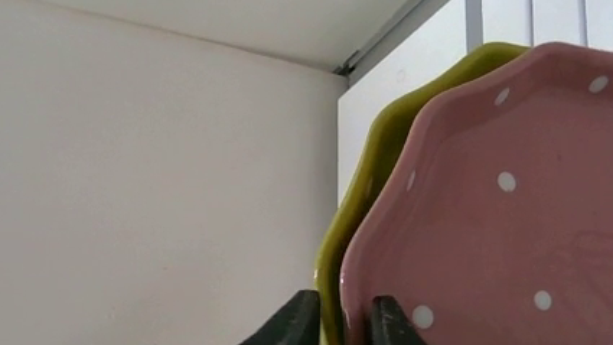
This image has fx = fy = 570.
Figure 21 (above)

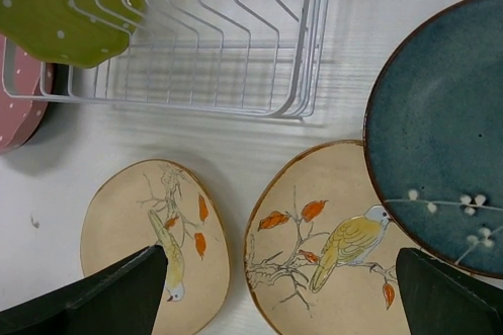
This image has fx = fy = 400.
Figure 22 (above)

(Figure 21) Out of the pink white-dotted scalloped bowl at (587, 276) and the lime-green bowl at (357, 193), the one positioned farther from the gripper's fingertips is the pink white-dotted scalloped bowl.
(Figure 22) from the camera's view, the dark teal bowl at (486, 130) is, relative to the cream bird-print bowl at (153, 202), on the right.
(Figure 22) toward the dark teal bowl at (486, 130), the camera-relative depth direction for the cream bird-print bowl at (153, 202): closer
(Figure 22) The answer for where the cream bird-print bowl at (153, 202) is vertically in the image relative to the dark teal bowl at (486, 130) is down.
